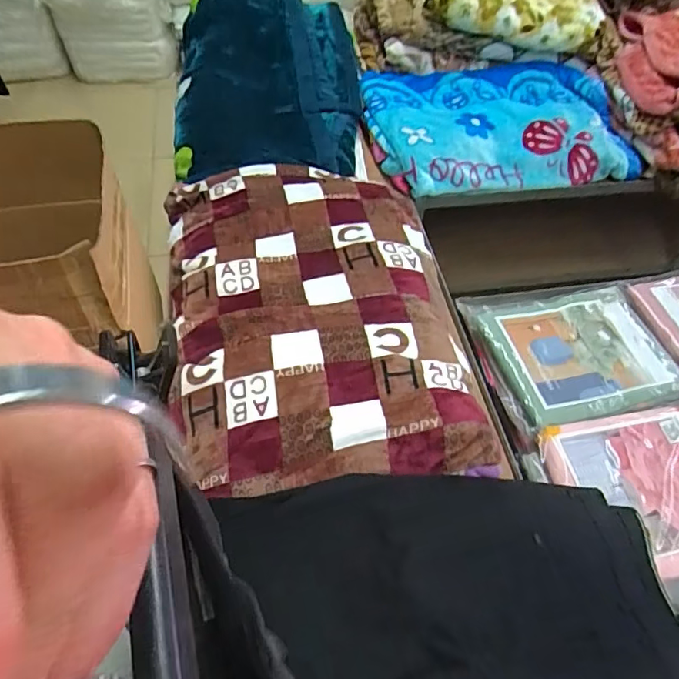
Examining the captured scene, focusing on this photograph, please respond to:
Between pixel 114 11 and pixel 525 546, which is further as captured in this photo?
pixel 114 11

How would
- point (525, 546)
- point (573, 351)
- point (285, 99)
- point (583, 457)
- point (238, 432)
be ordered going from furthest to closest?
1. point (285, 99)
2. point (573, 351)
3. point (583, 457)
4. point (238, 432)
5. point (525, 546)

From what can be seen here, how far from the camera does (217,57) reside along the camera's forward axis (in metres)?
1.37

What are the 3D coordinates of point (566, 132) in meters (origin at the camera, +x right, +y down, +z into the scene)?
(0.584, -0.535, 1.335)

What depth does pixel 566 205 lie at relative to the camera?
155.5cm

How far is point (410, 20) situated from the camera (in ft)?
4.71

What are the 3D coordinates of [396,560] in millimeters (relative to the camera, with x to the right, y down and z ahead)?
(72, 282, 659)

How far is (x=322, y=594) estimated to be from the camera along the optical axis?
2.115 feet

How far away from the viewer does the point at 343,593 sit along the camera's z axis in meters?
0.65

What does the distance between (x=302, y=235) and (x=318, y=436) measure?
46.7cm

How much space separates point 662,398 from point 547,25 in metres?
1.07

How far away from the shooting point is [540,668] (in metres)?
0.58

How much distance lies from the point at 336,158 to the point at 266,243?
379 millimetres

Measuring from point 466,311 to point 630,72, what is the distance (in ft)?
2.85

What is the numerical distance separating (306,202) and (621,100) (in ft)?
3.06

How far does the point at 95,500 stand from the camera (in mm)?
83

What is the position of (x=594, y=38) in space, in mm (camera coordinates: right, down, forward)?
(710, -838, 1441)

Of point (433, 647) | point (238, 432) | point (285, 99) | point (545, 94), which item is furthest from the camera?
point (545, 94)

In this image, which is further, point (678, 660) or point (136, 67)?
point (136, 67)

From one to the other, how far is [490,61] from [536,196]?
0.46 meters

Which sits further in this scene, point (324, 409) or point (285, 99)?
point (285, 99)

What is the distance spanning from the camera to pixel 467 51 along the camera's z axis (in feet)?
4.81

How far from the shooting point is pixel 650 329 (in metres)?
1.05
